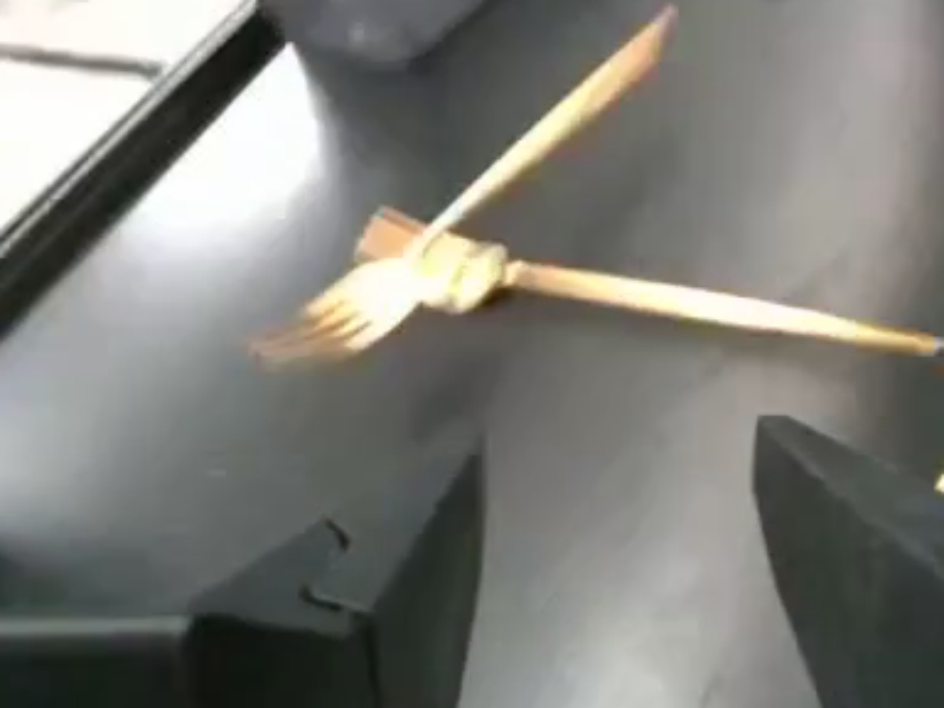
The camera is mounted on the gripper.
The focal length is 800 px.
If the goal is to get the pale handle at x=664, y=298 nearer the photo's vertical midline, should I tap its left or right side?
right

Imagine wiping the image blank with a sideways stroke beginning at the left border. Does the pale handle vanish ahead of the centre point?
no

